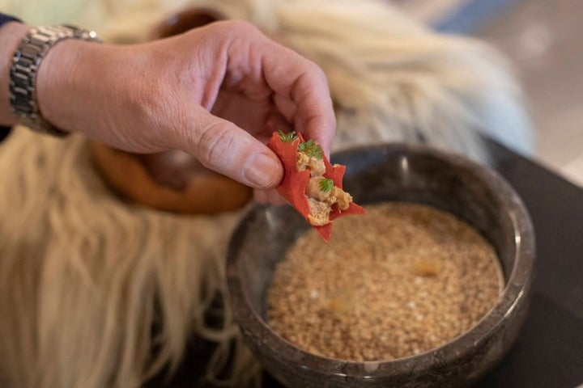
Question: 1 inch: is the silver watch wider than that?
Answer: Yes.

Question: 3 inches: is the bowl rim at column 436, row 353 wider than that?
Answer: Yes.

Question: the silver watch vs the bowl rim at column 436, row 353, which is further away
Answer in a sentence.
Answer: Of the pair the silver watch and the bowl rim at column 436, row 353, the one farther out is the silver watch.

